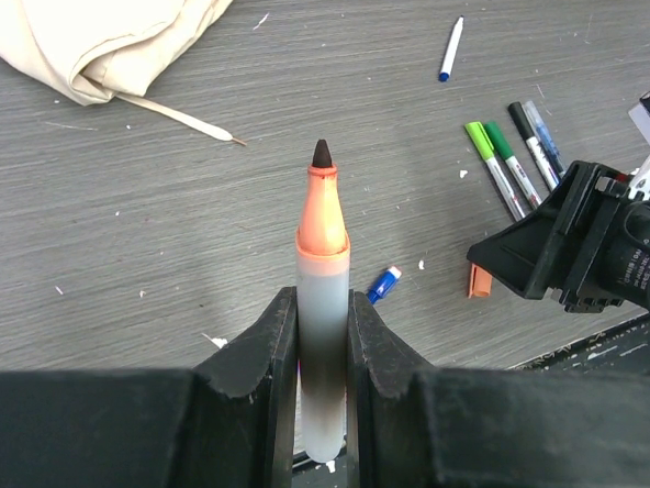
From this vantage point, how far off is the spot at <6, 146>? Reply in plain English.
The estimated depth of the spot at <6, 146> from the camera is 32.0 centimeters.

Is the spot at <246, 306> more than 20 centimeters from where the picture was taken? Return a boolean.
true

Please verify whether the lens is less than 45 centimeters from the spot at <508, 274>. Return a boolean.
true

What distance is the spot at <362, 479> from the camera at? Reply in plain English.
The depth at the spot at <362, 479> is 6.9 centimeters.

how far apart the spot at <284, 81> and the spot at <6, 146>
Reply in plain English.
The actual distance between the spot at <284, 81> and the spot at <6, 146> is close to 22.9 centimeters.

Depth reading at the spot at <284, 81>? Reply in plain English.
The picture puts the spot at <284, 81> at a depth of 39.5 centimeters.

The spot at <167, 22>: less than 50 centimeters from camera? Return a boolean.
true

